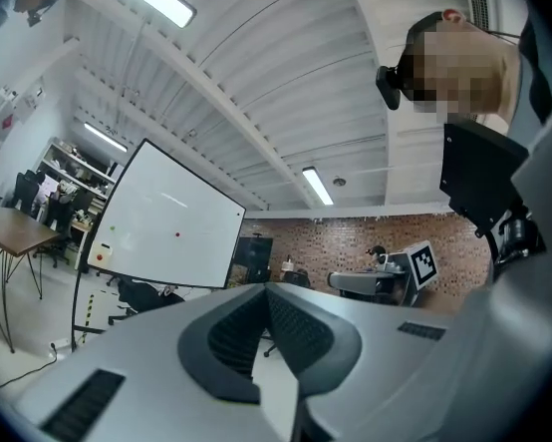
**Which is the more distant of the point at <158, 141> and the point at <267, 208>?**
The point at <267, 208> lies farther out.

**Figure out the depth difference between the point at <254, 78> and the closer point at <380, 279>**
3.8ft.

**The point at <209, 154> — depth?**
Somewhere near 9.9ft.

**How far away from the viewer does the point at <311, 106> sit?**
I'd estimate 5.4ft.

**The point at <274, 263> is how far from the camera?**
The depth is 13.8ft.

